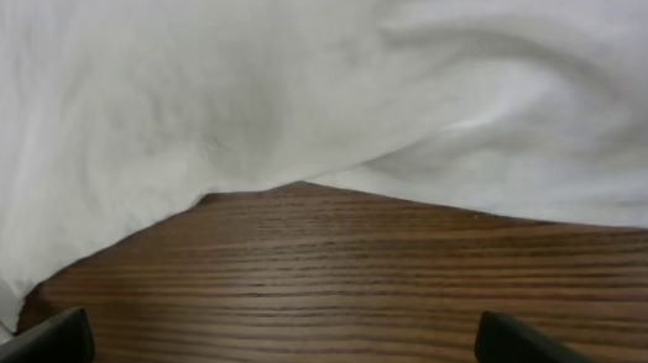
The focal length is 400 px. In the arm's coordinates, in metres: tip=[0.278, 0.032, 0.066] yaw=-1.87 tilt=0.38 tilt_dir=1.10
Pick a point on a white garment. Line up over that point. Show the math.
White garment: at (125, 87)
Going straight down, the gripper lands at: (366, 203)
Error right in the picture ≈ -0.117 m
Error up in the picture ≈ 0.041 m
Picture right, in the arm's axes = (cos(yaw), sin(yaw)) = (cos(-1.87), sin(-1.87)) = (-0.295, -0.956)
Picture up, in the arm's axes = (-sin(yaw), cos(yaw)) = (0.956, -0.295)
Move = error right × picture right + error up × picture up = -0.117 × (-0.295, -0.956) + 0.041 × (0.956, -0.295) = (0.074, 0.100) m
Target = tip + move = (0.278, 0.032) + (0.074, 0.100) = (0.352, 0.132) m
Distance to move = √(0.074² + 0.100²) = 0.124 m
Lined up before the move (within 0.02 m)? 0.124 ≥ 0.02, so no
